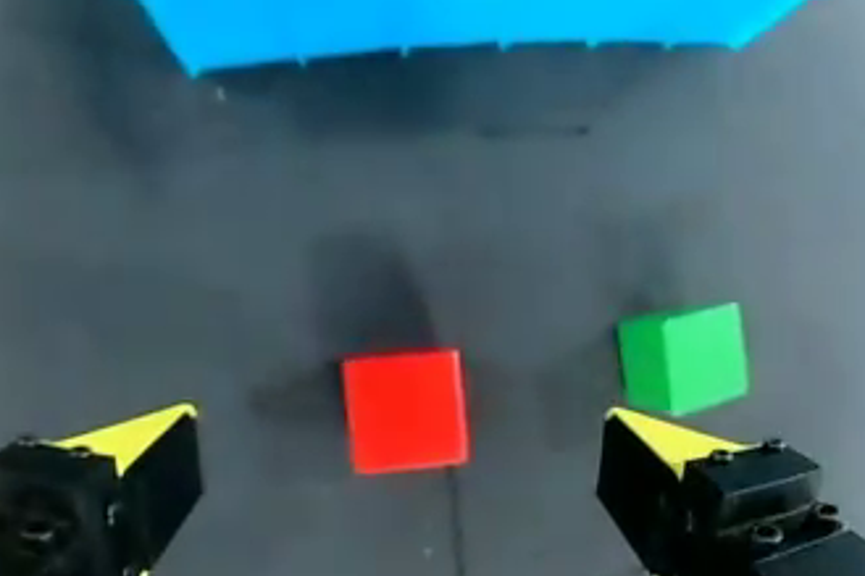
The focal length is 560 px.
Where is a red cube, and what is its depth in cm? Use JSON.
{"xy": [403, 411], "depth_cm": 13.6}
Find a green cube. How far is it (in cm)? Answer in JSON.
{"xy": [687, 359], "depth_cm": 14.2}
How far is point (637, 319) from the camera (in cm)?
16.6
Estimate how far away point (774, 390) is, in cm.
17.3
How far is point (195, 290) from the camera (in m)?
0.16
